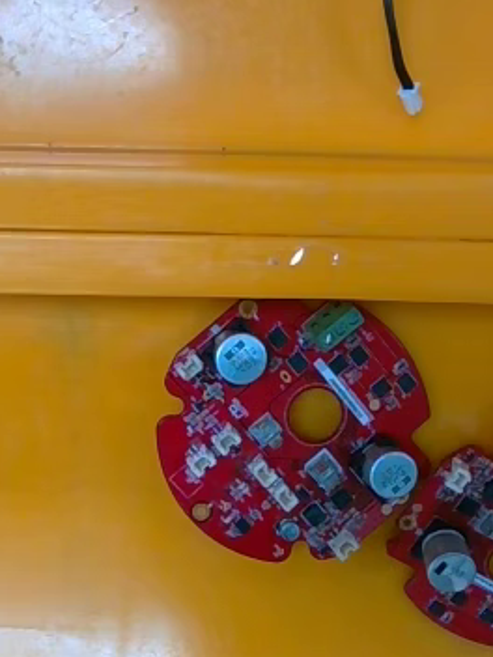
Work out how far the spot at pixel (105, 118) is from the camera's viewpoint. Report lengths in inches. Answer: Estimated at 9.2 inches.
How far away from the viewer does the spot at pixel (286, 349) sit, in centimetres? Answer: Maybe 24.2 centimetres.
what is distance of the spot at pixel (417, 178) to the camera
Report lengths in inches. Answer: Roughly 7.0 inches.
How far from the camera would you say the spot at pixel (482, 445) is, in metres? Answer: Maybe 0.258 metres.
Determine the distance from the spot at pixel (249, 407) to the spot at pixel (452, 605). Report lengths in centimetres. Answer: About 11.0 centimetres.
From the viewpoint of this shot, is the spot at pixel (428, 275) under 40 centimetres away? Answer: Yes
